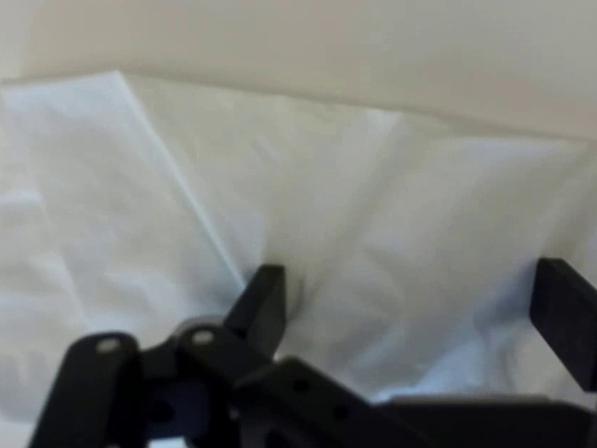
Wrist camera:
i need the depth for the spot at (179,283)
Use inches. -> 6.5 inches.
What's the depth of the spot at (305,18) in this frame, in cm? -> 15.3 centimetres.
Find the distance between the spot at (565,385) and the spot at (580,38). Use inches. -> 4.4 inches.
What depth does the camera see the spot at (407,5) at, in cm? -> 15.4 centimetres.
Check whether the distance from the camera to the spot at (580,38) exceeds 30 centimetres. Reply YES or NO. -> NO.
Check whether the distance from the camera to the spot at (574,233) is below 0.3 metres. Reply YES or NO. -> YES.
